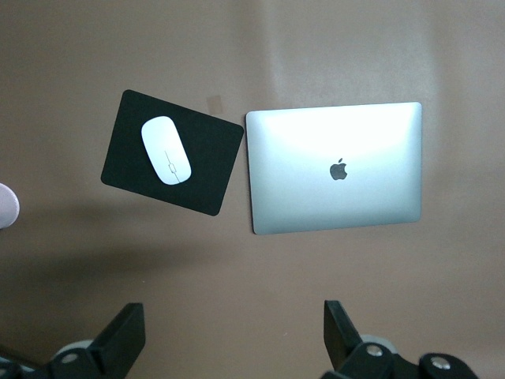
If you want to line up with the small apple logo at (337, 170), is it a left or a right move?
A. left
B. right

B

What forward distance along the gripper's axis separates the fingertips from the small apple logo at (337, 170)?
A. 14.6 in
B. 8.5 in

A

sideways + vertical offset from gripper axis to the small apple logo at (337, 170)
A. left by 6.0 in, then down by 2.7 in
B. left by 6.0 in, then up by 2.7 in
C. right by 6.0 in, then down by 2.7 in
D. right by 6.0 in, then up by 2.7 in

D

